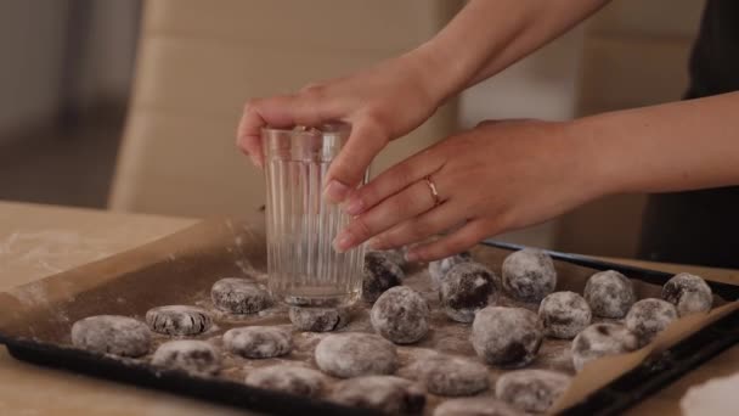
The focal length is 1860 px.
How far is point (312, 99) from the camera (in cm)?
111.2
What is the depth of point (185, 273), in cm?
114.9
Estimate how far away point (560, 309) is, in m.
1.050
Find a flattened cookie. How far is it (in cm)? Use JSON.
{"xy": [112, 335], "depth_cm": 99.3}
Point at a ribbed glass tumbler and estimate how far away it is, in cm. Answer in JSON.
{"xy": [308, 220], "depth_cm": 108.3}
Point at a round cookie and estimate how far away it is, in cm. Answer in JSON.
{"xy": [288, 380], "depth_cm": 93.7}
